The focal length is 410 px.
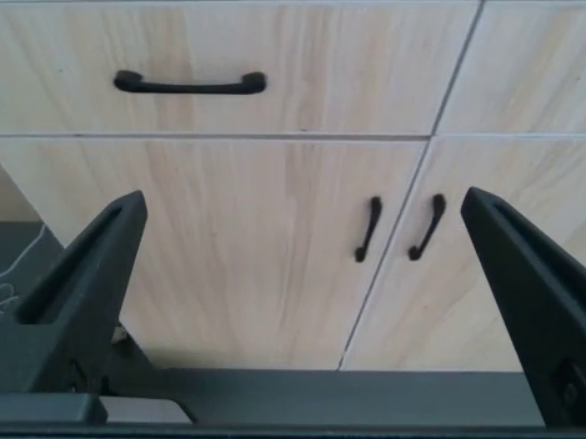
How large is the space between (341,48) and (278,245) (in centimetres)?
34.1

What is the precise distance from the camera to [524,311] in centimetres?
9.6

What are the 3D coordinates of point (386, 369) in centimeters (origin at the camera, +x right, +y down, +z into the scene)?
(23.5, 38.1, 104.4)

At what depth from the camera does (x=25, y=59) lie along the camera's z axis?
1.068 feet

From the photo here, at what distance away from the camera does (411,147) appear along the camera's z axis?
446 mm

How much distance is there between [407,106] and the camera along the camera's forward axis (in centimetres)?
39.6

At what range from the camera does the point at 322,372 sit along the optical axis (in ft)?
3.388

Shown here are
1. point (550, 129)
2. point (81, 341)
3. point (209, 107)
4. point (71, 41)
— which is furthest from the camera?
point (550, 129)

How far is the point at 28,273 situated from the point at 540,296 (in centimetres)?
138.0

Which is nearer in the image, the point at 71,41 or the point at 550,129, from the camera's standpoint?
the point at 71,41

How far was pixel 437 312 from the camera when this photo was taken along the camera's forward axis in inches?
32.39

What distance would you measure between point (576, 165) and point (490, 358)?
649mm

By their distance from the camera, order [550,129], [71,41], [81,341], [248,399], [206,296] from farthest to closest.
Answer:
[248,399], [206,296], [550,129], [71,41], [81,341]

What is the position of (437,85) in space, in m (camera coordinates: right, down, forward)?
(0.131, -0.122, 0.378)

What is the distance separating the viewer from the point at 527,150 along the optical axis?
0.473 m

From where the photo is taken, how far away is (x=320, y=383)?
1006 millimetres

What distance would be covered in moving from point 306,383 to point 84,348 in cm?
100.1

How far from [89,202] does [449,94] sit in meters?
0.429

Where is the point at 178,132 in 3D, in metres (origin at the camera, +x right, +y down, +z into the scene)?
(-0.115, -0.087, 0.406)

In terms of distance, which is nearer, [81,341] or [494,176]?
[81,341]

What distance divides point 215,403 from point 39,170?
0.738 metres

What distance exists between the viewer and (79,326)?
8.0 cm
